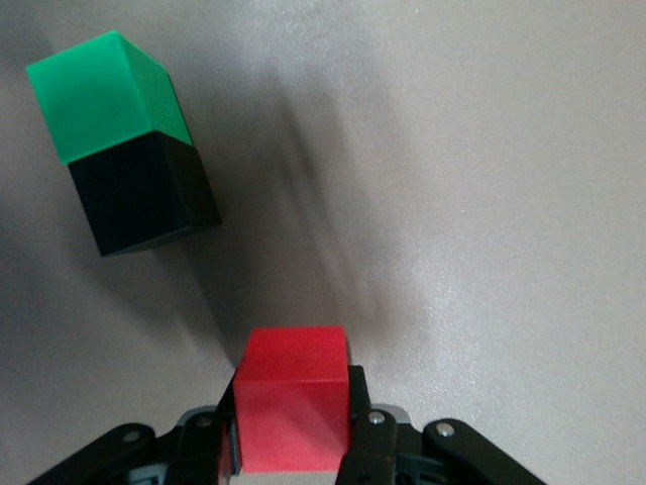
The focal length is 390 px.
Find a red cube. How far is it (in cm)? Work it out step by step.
Location: (293, 399)
Opposite edges: (234, 401), (348, 398)
Span in pixels = sqrt((348 - 234)^2 + (401 - 398)^2) = 114 px
Real span ≈ 3.5 cm
Distance from the camera = focal length * real span / span in pixels = 390 * 3.5 / 114 = 12.0 cm
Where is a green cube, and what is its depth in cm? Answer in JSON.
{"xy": [106, 93], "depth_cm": 12.8}
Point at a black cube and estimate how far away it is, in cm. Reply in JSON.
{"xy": [143, 197], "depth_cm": 13.2}
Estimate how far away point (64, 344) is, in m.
0.17
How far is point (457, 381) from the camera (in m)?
0.17
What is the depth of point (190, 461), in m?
0.09
